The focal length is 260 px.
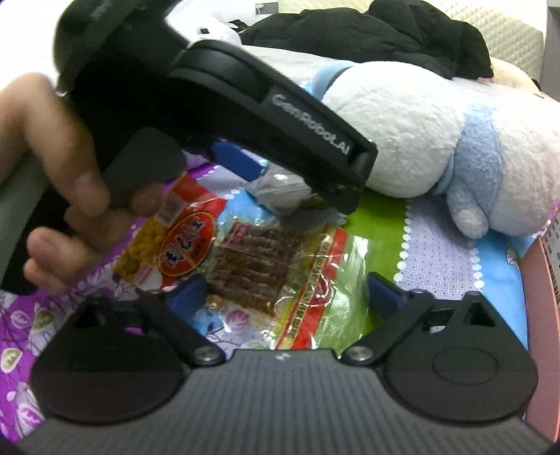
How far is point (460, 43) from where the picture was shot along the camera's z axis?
0.429 metres

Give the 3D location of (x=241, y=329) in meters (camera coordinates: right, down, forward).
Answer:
(-0.024, 0.064, 0.135)

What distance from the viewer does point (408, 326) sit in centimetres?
6.6

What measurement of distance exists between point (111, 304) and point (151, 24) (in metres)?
0.097

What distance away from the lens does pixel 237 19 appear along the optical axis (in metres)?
1.488

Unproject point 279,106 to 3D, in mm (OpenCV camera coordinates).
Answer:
(-1, -37, 82)

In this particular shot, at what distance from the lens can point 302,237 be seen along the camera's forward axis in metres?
0.170

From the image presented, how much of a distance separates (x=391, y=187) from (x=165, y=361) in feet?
0.608

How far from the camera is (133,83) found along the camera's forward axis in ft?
0.225

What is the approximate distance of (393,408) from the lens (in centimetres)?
3.6

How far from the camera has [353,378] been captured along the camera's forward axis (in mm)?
47

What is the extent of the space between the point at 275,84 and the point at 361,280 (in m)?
0.118

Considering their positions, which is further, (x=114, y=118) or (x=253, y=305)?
(x=253, y=305)

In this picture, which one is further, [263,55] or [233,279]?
[263,55]

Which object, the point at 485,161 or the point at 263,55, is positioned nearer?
the point at 485,161

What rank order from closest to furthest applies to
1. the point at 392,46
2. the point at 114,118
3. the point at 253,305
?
the point at 114,118 < the point at 253,305 < the point at 392,46

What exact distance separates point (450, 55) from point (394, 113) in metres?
0.564

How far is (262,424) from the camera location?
3.5 centimetres

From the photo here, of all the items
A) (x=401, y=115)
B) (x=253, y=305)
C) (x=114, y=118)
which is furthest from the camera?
(x=401, y=115)

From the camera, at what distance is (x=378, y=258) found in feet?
0.535

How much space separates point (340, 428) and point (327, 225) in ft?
0.480

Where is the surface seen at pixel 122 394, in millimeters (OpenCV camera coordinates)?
(-33, 36, 36)

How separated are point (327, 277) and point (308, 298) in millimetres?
17
